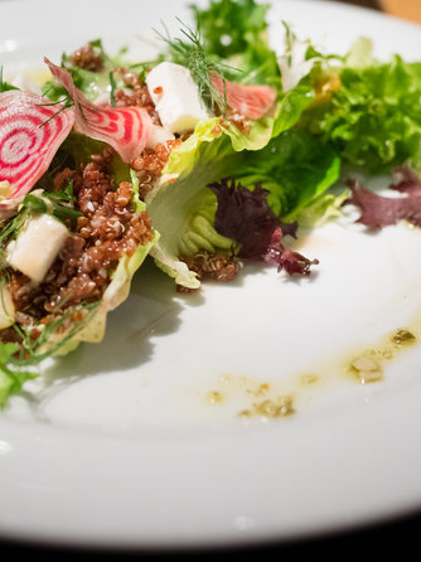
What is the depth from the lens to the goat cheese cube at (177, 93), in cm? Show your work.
Edges: (161, 62), (191, 130)
Actual size across the line of sight ≈ 2.4 cm
Apparent size = √((191 - 161)² + (130 - 62)²) = 74 px
Focal length ≈ 1020 px
Depth = focal length · actual size / apparent size = 1020 · 2.4 / 74 = 33.1 cm
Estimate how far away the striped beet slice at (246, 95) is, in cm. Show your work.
Edges: (209, 81), (275, 98)
Actual size across the line of sight ≈ 2.3 cm
Apparent size = √((275 - 209)² + (98 - 81)²) = 68 px
Depth = focal length · actual size / apparent size = 1020 · 2.3 / 68 = 34.5 cm
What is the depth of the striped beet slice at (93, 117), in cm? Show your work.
Edges: (44, 60), (155, 130)
Actual size across the line of sight ≈ 4.0 cm
Apparent size = √((155 - 44)² + (130 - 60)²) = 131 px
Depth = focal length · actual size / apparent size = 1020 · 4.0 / 131 = 31.1 cm
